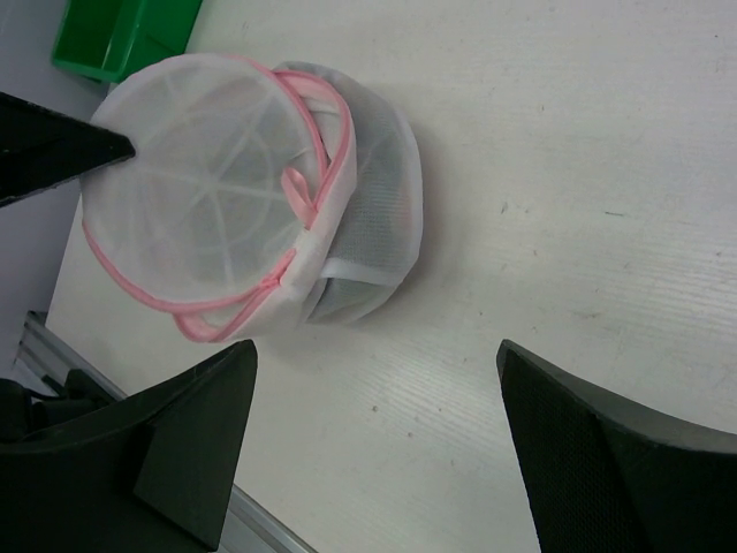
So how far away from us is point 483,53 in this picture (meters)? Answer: 0.306
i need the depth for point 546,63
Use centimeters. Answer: 27.9
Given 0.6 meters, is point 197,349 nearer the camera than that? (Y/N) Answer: Y.
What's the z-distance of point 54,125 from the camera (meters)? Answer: 0.256
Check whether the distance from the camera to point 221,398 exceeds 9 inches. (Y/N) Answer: N.
